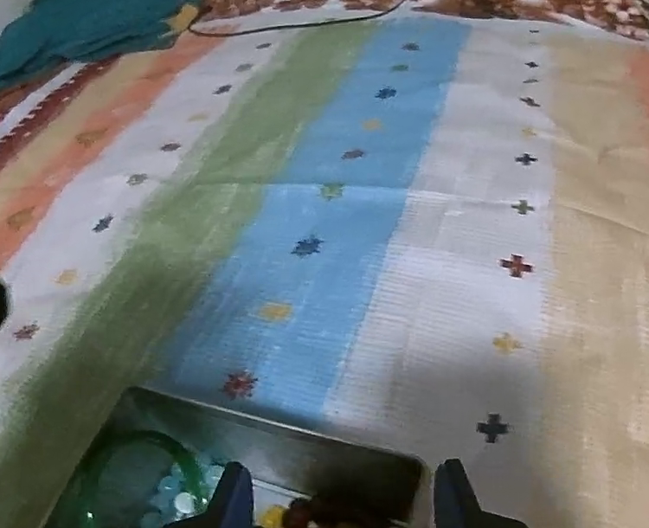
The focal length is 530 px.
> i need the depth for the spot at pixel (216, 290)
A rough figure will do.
About 35 cm.
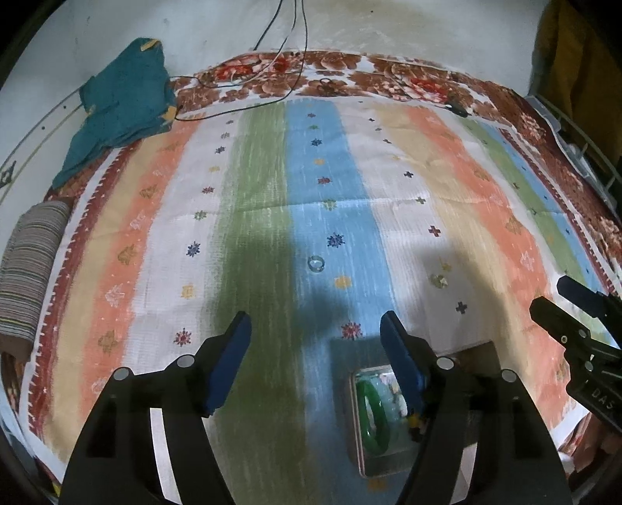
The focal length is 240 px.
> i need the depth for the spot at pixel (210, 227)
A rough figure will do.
About 31 cm.
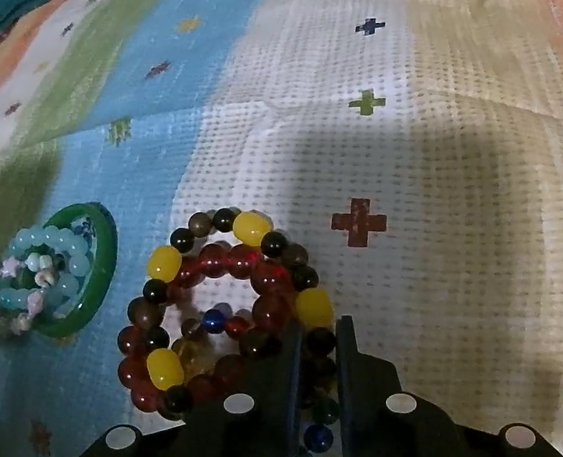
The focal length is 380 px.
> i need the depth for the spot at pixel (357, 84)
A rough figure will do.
About 17 cm.
